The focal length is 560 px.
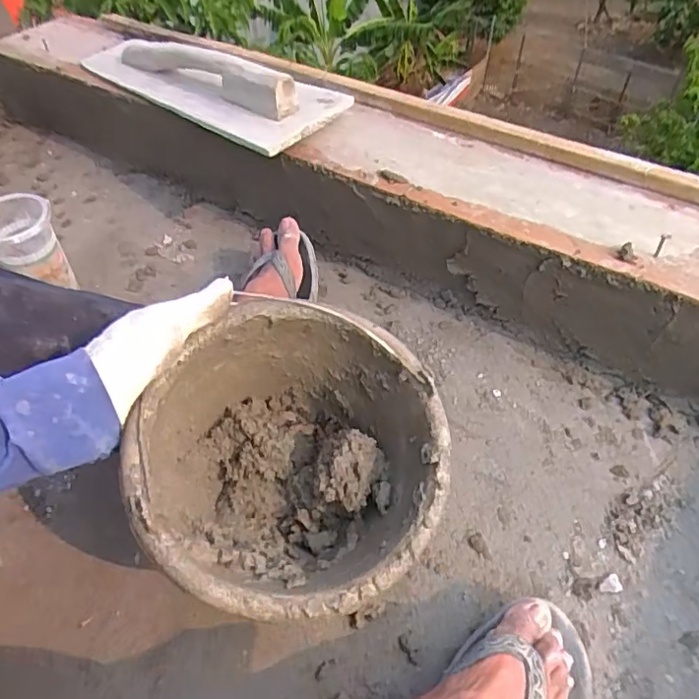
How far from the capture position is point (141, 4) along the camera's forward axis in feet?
6.060

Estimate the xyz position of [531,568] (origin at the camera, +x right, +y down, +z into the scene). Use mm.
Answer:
(179, 215, 554)

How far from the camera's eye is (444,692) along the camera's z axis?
42.3cm

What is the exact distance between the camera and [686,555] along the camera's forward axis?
55.3cm

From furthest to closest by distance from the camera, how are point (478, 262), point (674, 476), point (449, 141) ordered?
1. point (449, 141)
2. point (478, 262)
3. point (674, 476)

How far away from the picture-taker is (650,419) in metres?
0.644

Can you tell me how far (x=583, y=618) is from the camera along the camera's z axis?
0.525 m

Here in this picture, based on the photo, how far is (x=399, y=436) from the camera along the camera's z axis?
52.3 centimetres

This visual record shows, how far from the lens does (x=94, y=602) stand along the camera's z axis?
54.7 centimetres

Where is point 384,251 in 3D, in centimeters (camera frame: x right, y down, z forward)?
(4.8, -13.4, 77.3)

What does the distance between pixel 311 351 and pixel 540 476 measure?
28.9 cm

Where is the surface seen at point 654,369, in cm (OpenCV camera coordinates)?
(34.8, 2.3, 64.4)

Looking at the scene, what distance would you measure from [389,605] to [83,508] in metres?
0.347

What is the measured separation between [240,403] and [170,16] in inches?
67.89

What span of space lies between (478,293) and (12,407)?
1.763 ft

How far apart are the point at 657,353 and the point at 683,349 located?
3.2 cm

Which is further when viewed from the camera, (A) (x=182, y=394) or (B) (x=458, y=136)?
(B) (x=458, y=136)

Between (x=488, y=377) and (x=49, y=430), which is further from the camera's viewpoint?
(x=488, y=377)

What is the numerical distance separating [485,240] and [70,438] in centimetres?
48.1

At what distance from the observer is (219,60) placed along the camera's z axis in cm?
72.8

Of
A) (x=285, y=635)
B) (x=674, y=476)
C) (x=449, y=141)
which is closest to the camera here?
(x=285, y=635)

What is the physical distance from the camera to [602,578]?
543mm

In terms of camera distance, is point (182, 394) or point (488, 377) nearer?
point (182, 394)
